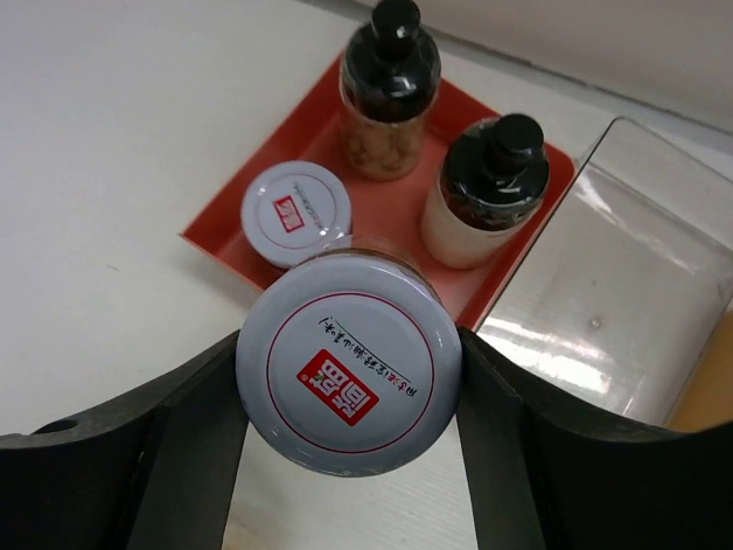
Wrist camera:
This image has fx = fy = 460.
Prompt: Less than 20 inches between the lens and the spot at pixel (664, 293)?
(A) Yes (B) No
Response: (A)

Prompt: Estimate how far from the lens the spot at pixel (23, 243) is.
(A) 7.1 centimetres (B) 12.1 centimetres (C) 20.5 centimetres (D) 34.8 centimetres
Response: (D)

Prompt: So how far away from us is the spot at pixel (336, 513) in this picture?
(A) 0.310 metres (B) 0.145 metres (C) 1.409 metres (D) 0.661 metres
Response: (A)

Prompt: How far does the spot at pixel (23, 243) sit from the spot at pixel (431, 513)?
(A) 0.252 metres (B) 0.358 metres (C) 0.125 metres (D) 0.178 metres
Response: (B)

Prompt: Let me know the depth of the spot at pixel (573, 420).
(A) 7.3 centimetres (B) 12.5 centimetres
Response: (A)

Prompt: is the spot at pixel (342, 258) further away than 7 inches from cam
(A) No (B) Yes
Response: (A)

